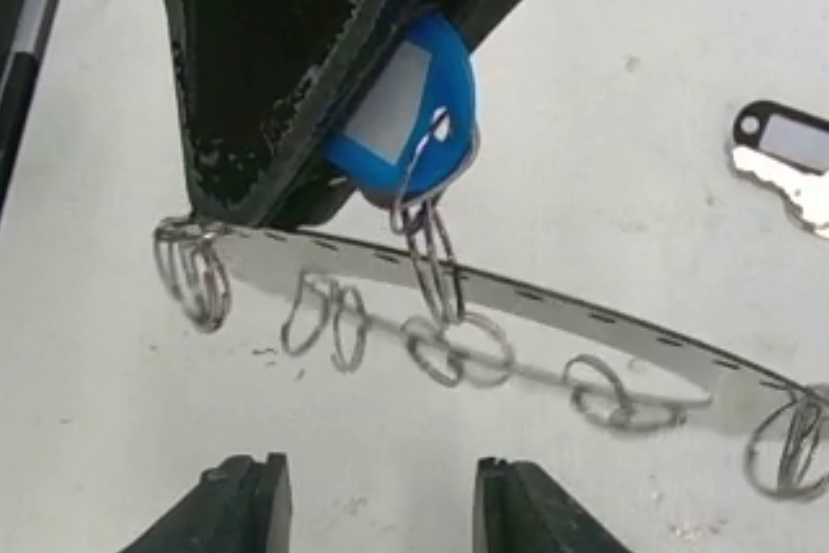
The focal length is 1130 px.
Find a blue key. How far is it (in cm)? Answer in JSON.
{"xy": [411, 125], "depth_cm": 13.2}
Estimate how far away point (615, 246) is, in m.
0.414
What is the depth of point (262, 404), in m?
0.389
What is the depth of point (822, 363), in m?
0.390
